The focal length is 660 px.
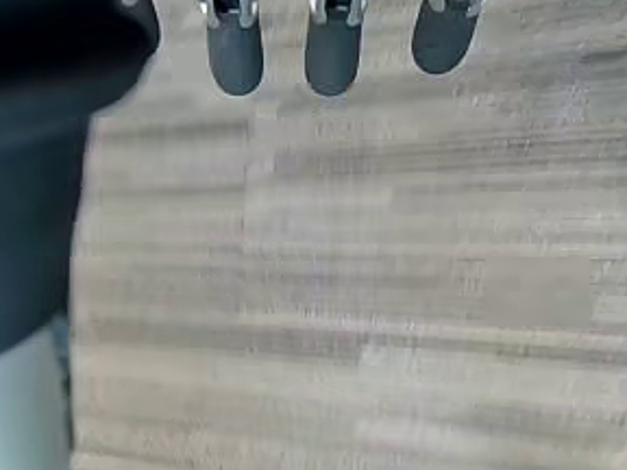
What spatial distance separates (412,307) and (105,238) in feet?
1.32

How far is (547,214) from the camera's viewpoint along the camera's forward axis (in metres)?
0.59

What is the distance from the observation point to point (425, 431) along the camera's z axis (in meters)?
0.60

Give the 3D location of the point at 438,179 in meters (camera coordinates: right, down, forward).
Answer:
(0.119, -0.053, 0.629)

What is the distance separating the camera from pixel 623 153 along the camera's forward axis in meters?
0.57

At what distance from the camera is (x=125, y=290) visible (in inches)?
30.48

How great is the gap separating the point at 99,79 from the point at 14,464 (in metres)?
0.04

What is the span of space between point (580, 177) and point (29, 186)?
0.58 metres

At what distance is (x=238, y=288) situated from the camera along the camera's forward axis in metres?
0.70

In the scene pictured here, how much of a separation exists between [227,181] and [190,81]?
0.15 m

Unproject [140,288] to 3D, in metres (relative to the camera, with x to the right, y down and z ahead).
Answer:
(-0.202, 0.062, 0.763)

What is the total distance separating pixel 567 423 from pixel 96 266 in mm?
555

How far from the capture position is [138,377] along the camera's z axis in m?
0.74

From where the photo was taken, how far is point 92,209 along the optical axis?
2.724 ft

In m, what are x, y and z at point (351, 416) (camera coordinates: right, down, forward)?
(0.037, 0.174, 0.629)

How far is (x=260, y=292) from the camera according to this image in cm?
68.8

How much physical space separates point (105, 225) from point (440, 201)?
0.42 m

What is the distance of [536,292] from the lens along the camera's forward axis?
1.908 ft
